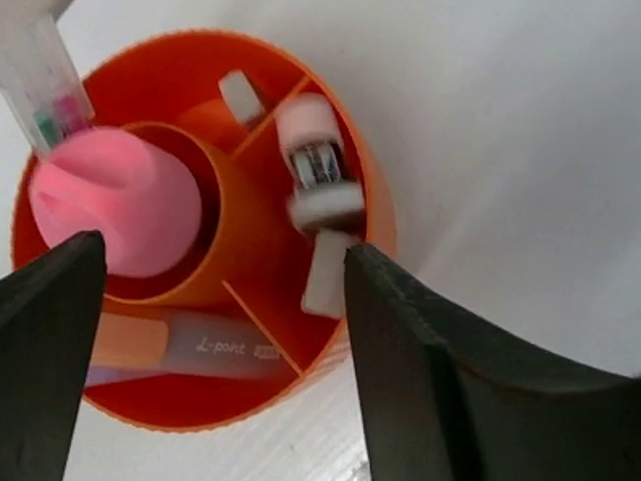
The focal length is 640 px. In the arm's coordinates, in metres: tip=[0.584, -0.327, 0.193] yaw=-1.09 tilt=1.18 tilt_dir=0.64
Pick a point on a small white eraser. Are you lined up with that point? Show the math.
Small white eraser: pixel (323, 289)
Spot straight below the gripper: (316, 288)
Gap right in the picture ~ 0.003 m
Gap up in the picture ~ -0.001 m
Picture right, in the arm's axes = (cos(yaw), sin(yaw)) = (cos(-1.09), sin(-1.09)) = (0.462, -0.887)
Picture up, in the arm's axes = (-sin(yaw), cos(yaw)) = (0.887, 0.462)
Move = gap right * picture right + gap up * picture up = 0.003 * (0.462, -0.887) + (-0.001) * (0.887, 0.462) = (0.000, -0.003) m
Target = tip + move = (0.584, -0.327) + (0.000, -0.003) = (0.584, -0.330) m
Length of the move = sqrt(0.000**2 + (-0.003)**2) = 0.003 m
Lined up (within 0.02 m)? 0.003 < 0.02, so yes
